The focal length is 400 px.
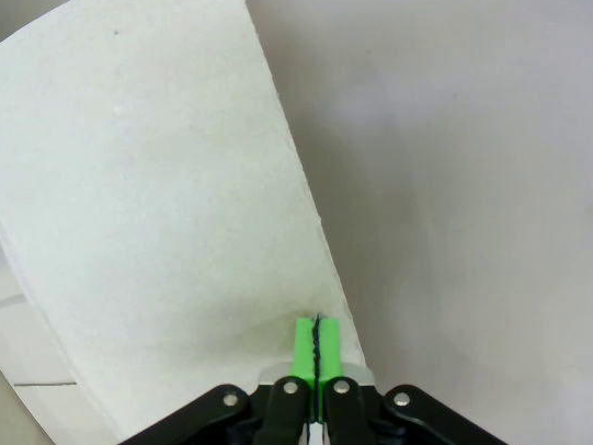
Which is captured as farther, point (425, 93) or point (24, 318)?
point (24, 318)

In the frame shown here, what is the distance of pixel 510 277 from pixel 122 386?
0.220m

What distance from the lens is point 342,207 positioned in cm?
21.3

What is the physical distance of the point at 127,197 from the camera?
0.420ft

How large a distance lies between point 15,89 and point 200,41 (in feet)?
0.239

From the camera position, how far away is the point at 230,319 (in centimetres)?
14.5

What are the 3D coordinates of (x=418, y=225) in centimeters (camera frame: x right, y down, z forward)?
(6.7, 0.1, 21.1)

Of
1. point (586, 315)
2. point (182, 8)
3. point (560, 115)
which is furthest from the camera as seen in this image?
point (586, 315)

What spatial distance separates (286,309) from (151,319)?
53 mm

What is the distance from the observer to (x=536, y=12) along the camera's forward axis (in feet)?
0.534

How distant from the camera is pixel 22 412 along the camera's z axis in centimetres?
30.8

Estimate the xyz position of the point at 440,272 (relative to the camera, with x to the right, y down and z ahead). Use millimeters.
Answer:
(84, 29, 218)

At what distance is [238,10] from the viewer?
0.115 meters

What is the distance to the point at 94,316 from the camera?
0.459 feet

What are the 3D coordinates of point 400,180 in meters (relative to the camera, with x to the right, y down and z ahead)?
(0.055, -0.023, 0.204)

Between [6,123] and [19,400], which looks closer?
[6,123]

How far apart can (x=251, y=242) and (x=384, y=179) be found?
0.318 ft

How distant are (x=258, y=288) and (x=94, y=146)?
0.078 meters

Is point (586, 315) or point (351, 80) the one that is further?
point (586, 315)

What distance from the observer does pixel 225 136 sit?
126 millimetres

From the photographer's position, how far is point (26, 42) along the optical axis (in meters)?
0.109

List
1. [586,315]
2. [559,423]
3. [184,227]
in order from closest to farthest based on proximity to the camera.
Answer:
[184,227] → [586,315] → [559,423]

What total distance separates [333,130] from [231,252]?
95 mm
